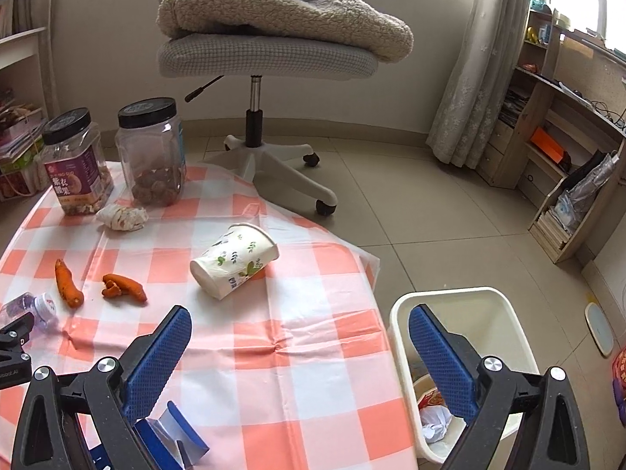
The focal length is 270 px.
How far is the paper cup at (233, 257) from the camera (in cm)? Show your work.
Physical span ≈ 5.5 cm
Opposite edges: (219, 238), (248, 278)
Span in pixels = √((248 - 219)² + (278 - 238)²) = 49 px
Depth = focal length · physical span / span in pixels = 270 · 5.5 / 49 = 30.3 cm
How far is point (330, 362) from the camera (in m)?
0.25
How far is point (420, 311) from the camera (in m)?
0.10
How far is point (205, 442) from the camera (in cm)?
17.5
